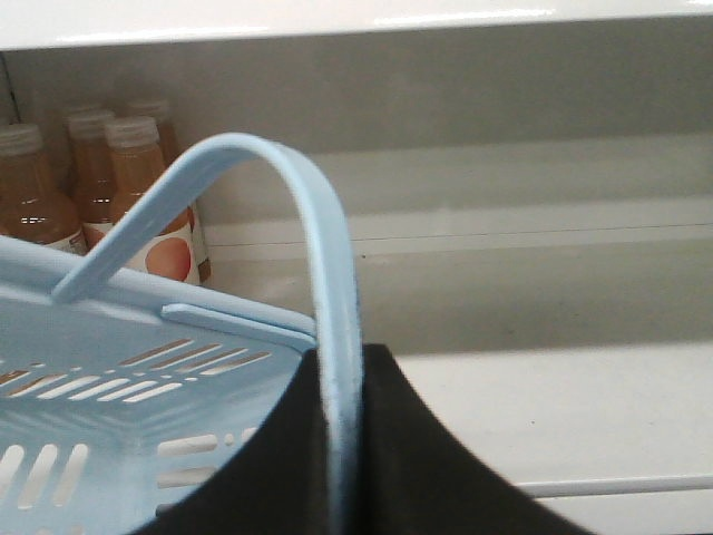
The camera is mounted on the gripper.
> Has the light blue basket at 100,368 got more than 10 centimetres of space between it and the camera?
yes
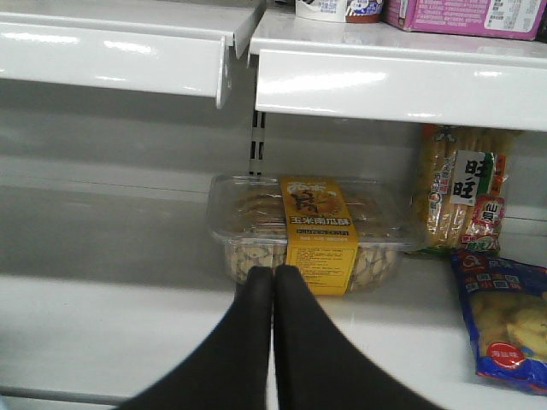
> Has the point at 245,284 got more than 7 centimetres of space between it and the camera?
yes
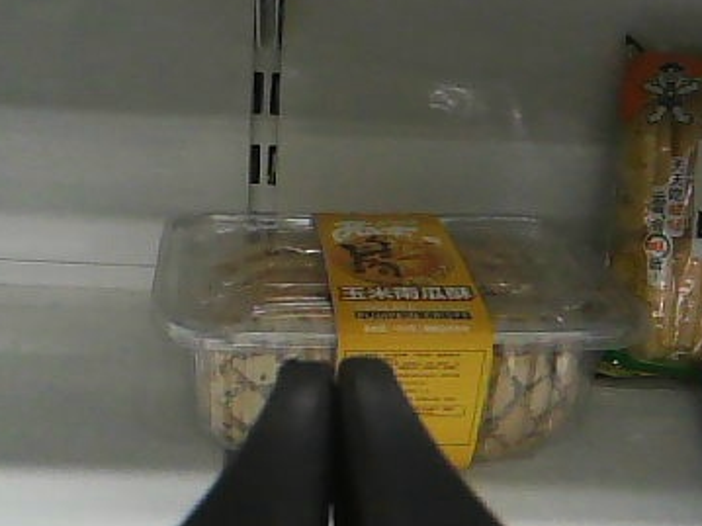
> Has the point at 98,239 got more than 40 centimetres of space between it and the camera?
yes
